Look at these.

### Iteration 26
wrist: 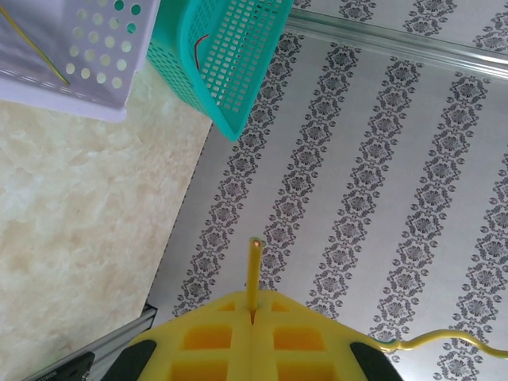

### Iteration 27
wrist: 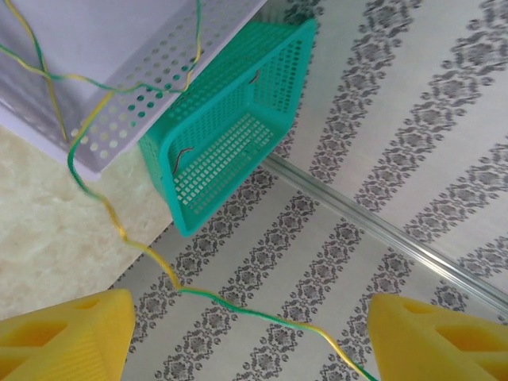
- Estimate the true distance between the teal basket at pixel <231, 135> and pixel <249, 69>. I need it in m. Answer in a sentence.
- The teal basket at pixel <231, 135> and pixel <249, 69> are 0.250 metres apart.
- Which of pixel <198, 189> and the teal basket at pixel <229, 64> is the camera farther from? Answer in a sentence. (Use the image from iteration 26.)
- Between pixel <198, 189> and the teal basket at pixel <229, 64>, the object deeper in the scene is pixel <198, 189>.
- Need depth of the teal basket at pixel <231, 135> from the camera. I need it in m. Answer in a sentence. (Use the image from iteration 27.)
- Looking through the camera, the teal basket at pixel <231, 135> is about 0.648 metres away.
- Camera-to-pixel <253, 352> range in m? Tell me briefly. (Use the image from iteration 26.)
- Pixel <253, 352> sits 0.061 metres from the camera.
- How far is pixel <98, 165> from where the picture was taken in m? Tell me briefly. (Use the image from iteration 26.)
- Pixel <98, 165> has a depth from the camera of 0.366 metres.
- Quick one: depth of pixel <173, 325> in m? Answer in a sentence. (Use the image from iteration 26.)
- From where the picture was taken, pixel <173, 325> is about 0.070 metres away.
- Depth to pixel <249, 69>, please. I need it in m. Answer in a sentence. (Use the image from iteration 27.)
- From where the picture was taken, pixel <249, 69> is about 0.403 metres away.
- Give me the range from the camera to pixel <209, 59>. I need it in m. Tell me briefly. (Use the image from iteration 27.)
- Pixel <209, 59> is at a depth of 0.362 metres.
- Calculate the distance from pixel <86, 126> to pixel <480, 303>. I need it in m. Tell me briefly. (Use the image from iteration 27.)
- Going straight from pixel <86, 126> to pixel <480, 303> covers 0.866 metres.
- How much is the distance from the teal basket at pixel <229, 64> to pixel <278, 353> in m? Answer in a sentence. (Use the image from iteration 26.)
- The 3D distance between the teal basket at pixel <229, 64> and pixel <278, 353> comes to 0.497 metres.
